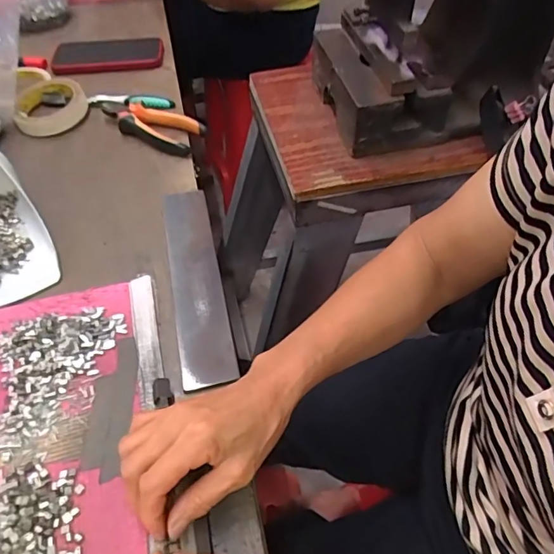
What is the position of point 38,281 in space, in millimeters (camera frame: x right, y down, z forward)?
(-241, 4, 493)

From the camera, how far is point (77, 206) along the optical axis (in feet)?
1.816

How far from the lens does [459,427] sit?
0.468 metres

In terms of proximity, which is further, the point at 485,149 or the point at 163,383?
the point at 485,149

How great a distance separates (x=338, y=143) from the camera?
686 millimetres

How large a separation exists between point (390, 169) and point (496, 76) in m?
0.198

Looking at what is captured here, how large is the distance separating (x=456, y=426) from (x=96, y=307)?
0.364 m

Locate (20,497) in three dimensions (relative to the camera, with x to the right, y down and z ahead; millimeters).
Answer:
(-185, 159, 352)

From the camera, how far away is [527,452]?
1.078ft

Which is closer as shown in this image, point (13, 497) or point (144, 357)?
point (13, 497)

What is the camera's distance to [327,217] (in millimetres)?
678

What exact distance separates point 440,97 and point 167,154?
0.359 meters

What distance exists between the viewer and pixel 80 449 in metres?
0.383

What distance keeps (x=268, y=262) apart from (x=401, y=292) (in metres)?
0.864

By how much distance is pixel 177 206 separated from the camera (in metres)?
0.551

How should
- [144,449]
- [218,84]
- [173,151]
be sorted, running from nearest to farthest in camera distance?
[144,449]
[173,151]
[218,84]

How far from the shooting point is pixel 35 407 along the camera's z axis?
0.402 metres

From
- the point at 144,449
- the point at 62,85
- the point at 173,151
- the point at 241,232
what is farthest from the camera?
the point at 241,232

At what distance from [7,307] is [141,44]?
1.781ft

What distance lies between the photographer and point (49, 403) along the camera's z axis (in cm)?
40.5

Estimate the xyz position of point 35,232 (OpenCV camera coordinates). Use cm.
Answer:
(-25.6, -4.7, 51.7)

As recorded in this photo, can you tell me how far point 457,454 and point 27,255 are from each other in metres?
0.473

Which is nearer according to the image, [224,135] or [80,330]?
[80,330]
